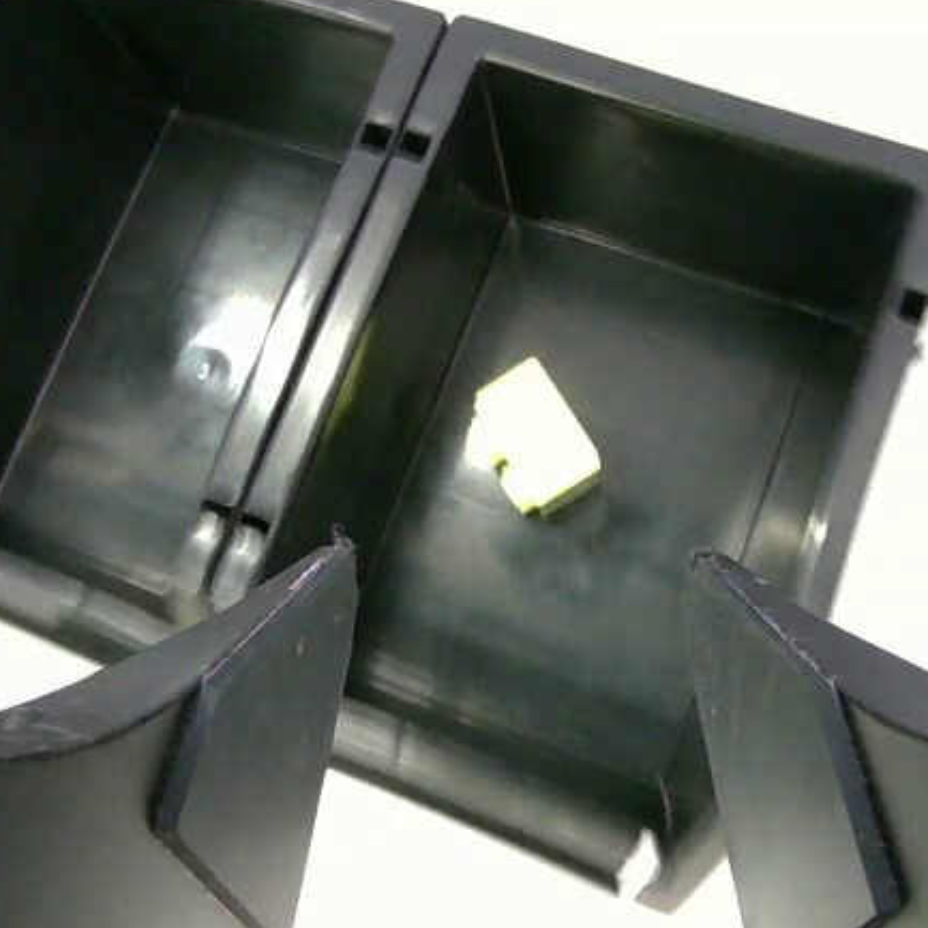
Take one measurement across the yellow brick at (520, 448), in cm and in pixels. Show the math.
Actual size: about 2.7 cm
Opposite edges: (487, 471), (573, 413)
Size in the image = sqrt((573 - 487)^2 + (471 - 413)^2) = 104 px
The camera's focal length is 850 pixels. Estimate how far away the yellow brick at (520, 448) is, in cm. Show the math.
Distance from the camera = focal length * actual size / size in the image = 850 * 2.7 / 104 = 22.1 cm
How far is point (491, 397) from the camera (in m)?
0.22
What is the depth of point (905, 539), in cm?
23.8
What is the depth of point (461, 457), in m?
0.25
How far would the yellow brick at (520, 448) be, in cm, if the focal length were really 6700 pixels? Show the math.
Distance from the camera = focal length * actual size / size in the image = 6700 * 2.7 / 104 = 173.9 cm
